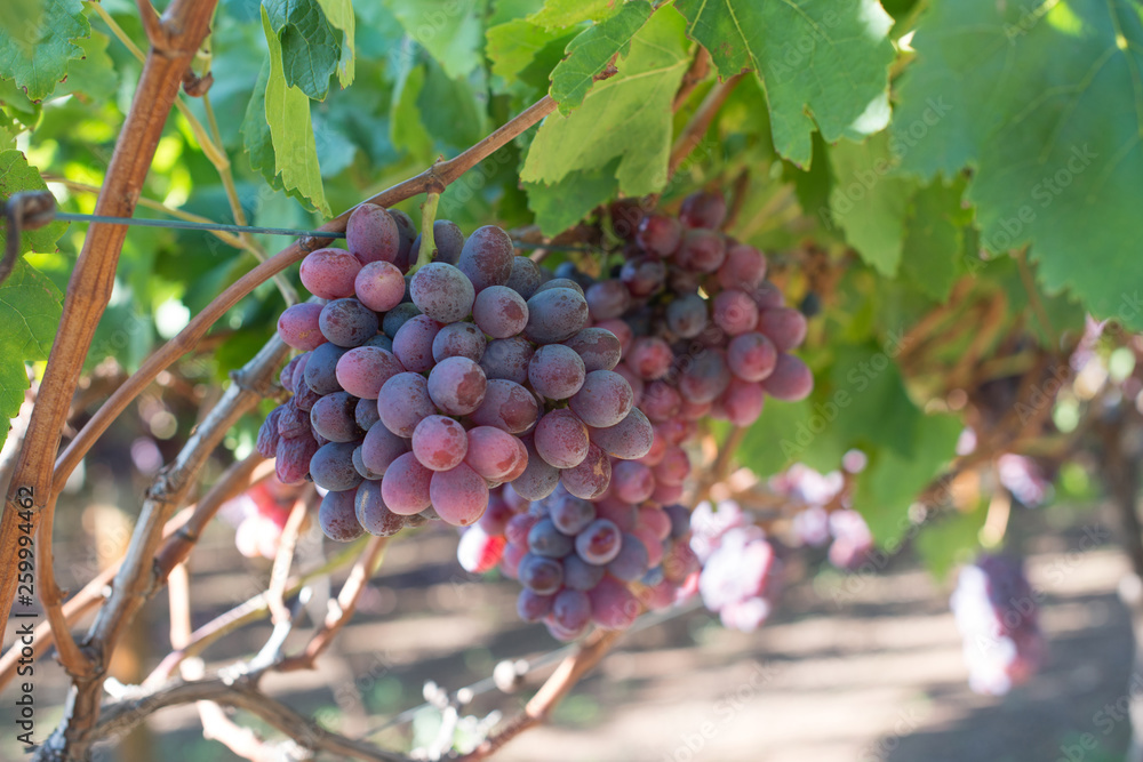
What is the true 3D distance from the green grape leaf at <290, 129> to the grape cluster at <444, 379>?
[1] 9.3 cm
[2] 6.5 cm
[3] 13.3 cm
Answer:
3
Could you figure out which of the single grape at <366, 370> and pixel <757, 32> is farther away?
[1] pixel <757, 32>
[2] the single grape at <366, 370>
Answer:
1
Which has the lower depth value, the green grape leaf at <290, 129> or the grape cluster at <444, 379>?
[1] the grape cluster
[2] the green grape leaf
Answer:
1
